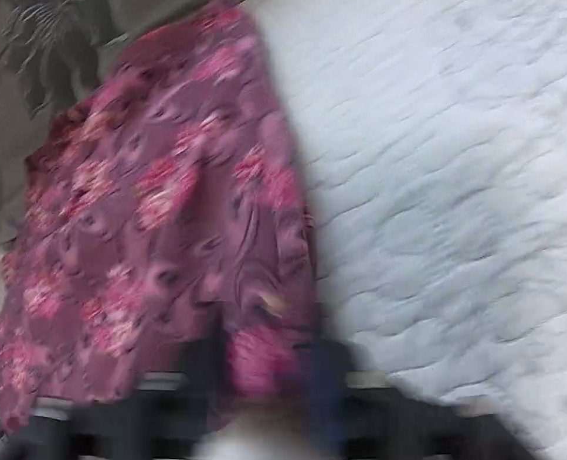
(1) Is the bare quilt at (x=518, y=122) nearer the camera than the point at (x=329, y=33) is?
Solution: yes
(2) The point at (x=230, y=315) or the point at (x=201, y=190): which one is nearer the camera?
Solution: point at (x=230, y=315)
(3) I wonder if the point at (x=92, y=135) is further away from the camera than the point at (x=478, y=17).
Solution: yes
(4) Along the viewing direction, how far away is the point at (x=475, y=225) in inches? Just the number.
Solution: 3.8
(5) distance from camera to the point at (x=359, y=303) in inches? Just the number.
Solution: 4.4
(6) what is distance between the point at (x=478, y=17) and the bare quilt at (x=518, y=122)
[inches] Just the number.
Solution: 2.1
